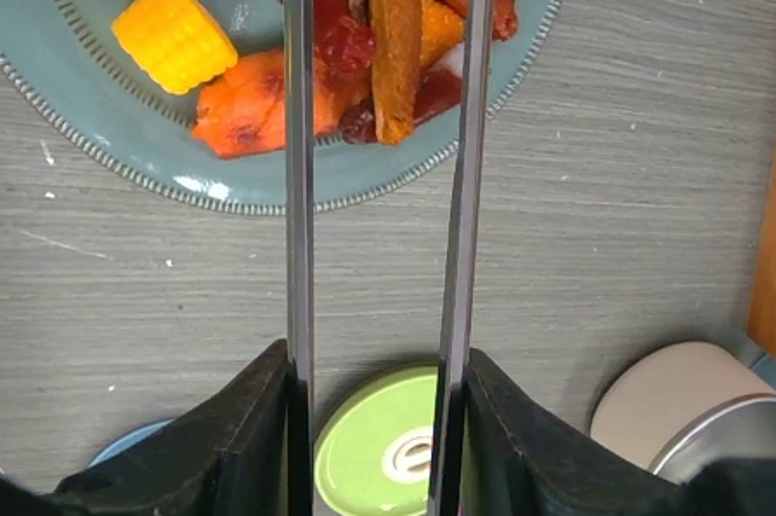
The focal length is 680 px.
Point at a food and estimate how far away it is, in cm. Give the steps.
Pixel: (168, 33)
Endpoints: (142, 68), (206, 12)
Size in the image = sqrt((206 - 142)**2 + (68 - 12)**2) = 85 px
Physical size ~ 2.7 cm
Distance from the camera = focal length * physical size / size in the image = 680 * 2.7 / 85 = 21.6 cm
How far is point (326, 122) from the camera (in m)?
0.263
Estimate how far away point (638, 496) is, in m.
0.068
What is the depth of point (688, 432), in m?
0.382
